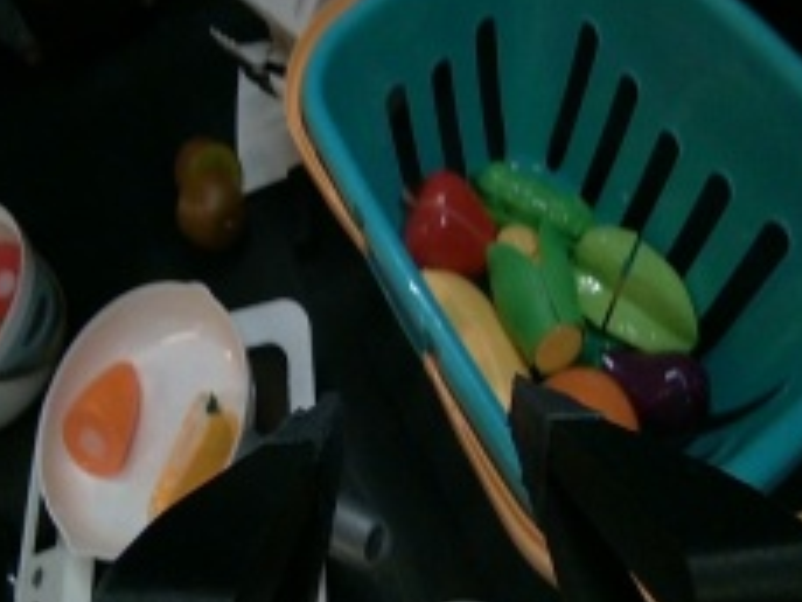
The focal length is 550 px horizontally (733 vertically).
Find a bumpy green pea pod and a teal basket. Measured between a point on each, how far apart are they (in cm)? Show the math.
Bumpy green pea pod: at (509, 194), depth ≈ 35.4 cm
Teal basket: at (569, 40), depth ≈ 32.3 cm
Gap across the image ≈ 6.9 cm
Depth gap = 35.4 - 32.3 = 3.1 cm
Distance = √(gap across the image² + depth gap²) = √(6.9² + 3.1²) = 7.6 cm
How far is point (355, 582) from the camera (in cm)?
30.0
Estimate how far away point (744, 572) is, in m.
0.07
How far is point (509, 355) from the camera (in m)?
0.30
